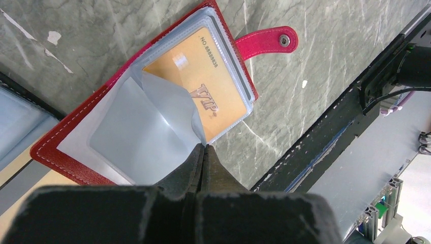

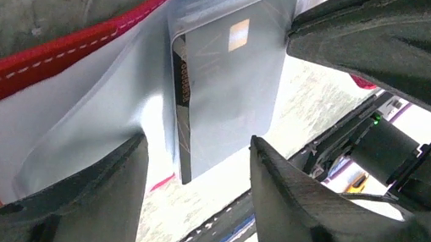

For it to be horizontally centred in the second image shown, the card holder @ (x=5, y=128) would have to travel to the right.
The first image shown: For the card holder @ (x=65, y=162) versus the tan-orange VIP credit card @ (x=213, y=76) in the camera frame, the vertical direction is down.
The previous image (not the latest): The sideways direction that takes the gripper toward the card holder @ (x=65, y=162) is left.
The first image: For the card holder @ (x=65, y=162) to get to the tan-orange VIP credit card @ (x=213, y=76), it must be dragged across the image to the right.
